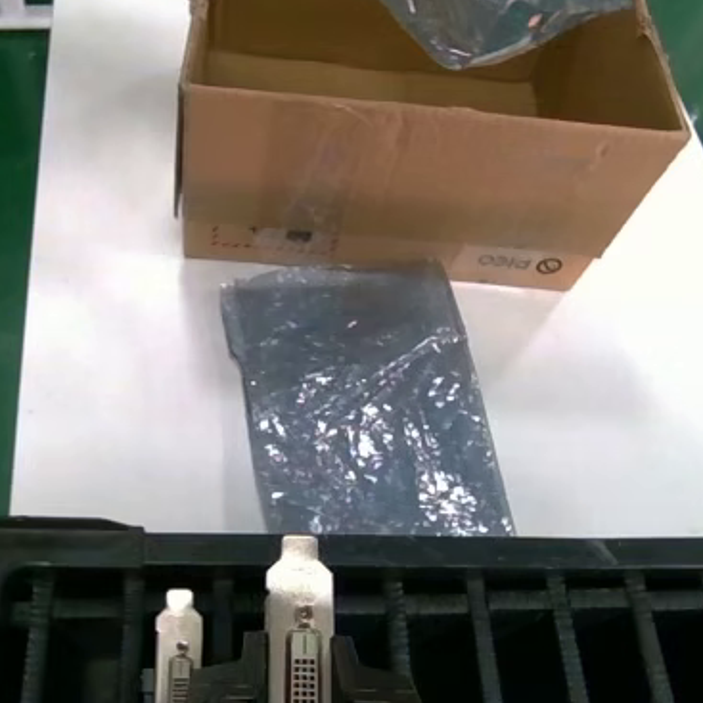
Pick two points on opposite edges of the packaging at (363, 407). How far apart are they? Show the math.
Actual size ≈ 16.3 cm
Edge pixels: (250, 431), (477, 385)
Apparent size = √((477 - 250)² + (431 - 385)²) = 232 px
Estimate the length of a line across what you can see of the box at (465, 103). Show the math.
Actual size ≈ 31.2 cm
Edge pixels: (181, 103), (679, 103)
Apparent size = 679 - 181 = 498 px
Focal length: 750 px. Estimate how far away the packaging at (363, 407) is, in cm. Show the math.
Distance from the camera = focal length × actual size / apparent size = 750 × 16.3 / 232 = 52.7 cm
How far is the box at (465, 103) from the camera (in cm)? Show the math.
Distance from the camera = focal length × actual size / apparent size = 750 × 31.2 / 498 = 47.0 cm
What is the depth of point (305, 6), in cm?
64.8
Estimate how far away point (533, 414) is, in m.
0.543
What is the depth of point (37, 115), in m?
1.536
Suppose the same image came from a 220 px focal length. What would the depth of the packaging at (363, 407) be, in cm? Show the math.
Distance from the camera = focal length × actual size / apparent size = 220 × 16.3 / 232 = 15.5 cm
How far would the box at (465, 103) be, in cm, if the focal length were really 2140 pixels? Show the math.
Distance from the camera = focal length × actual size / apparent size = 2140 × 31.2 / 498 = 134.1 cm
